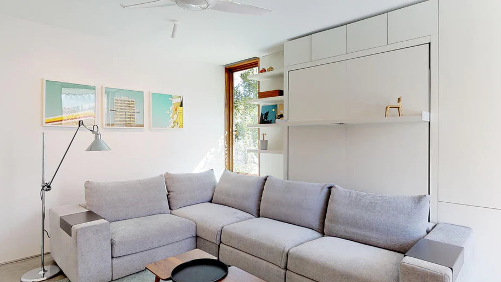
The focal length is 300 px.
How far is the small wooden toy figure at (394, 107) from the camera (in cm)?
271.9
